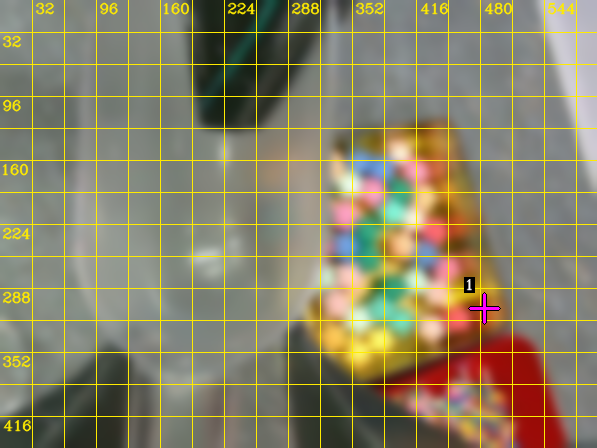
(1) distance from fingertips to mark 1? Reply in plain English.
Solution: The gap is 0.351 metres.
